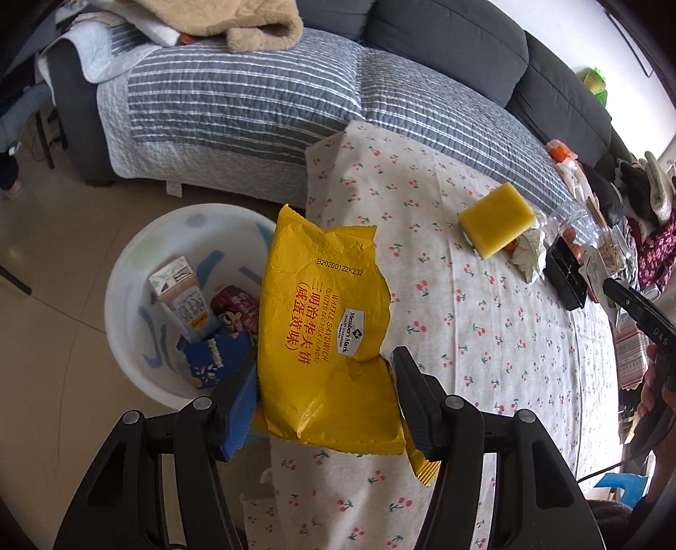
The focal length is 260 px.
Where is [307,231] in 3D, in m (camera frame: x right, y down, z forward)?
(-0.012, -0.027, 0.130)

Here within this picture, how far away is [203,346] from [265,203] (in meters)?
0.381

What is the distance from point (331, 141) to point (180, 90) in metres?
0.287

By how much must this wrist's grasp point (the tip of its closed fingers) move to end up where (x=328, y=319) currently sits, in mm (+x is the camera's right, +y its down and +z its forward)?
(-1, -19, -13)

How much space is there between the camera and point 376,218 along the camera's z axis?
26.1cm

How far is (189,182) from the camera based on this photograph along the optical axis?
1.536ft

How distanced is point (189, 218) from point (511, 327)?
36.3 centimetres

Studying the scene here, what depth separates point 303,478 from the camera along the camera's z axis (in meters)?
0.148

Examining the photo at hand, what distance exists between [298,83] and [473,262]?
1.162ft

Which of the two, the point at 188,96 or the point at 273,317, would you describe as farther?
the point at 188,96

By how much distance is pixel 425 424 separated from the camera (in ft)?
0.221

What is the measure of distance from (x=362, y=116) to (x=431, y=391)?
40.4cm

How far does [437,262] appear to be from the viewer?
0.249 m

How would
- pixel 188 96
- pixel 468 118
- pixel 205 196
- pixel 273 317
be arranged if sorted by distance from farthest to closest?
pixel 205 196 > pixel 468 118 > pixel 188 96 > pixel 273 317

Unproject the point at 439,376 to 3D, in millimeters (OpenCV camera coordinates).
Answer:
(91, 76, 195)

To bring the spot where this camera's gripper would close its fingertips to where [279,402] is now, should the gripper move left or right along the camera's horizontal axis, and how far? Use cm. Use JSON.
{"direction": "left", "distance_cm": 2.0}

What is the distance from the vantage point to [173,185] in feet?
1.587

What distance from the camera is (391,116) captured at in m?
0.344

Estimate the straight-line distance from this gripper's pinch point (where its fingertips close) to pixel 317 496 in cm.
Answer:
11.4

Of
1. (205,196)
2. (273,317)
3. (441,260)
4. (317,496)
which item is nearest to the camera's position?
(273,317)

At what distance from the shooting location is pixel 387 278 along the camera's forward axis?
230mm

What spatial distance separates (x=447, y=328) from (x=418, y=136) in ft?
1.054

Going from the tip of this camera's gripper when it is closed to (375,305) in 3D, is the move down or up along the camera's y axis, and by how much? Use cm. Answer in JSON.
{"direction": "up", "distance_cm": 2.5}

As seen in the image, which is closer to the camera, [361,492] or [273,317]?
[273,317]

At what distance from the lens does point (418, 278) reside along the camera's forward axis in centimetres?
23.5

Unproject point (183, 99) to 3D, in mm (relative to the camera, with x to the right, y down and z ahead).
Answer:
(-253, -318, 304)

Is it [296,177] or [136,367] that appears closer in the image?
[136,367]
